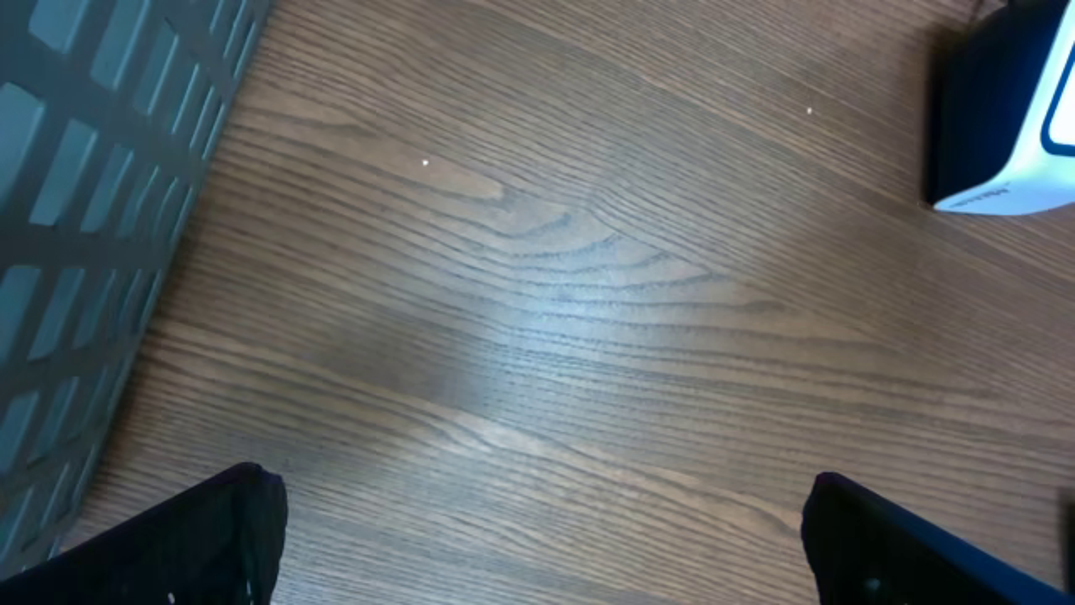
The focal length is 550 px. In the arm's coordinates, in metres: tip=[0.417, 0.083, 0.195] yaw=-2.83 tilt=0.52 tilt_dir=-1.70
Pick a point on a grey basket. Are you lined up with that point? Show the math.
Grey basket: pixel (121, 68)
Spot straight below the gripper: (446, 369)
Offset right in the picture ≈ -0.094 m
Offset up in the picture ≈ 0.091 m
Picture right, in the arm's axes = (cos(yaw), sin(yaw)) = (cos(-2.83), sin(-2.83)) = (-0.952, -0.307)
Picture up, in the arm's axes = (-sin(yaw), cos(yaw)) = (0.307, -0.952)
Move = offset right * picture right + offset up * picture up = -0.094 * (-0.952, -0.307) + 0.091 * (0.307, -0.952) = (0.117, -0.058) m
New position = tip + move = (0.417, 0.083) + (0.117, -0.058) = (0.534, 0.025) m
Distance to move = sqrt(0.117^2 + (-0.058)^2) = 0.131 m
Lined up (within 0.02 m)? 0.131 >= 0.02, so no
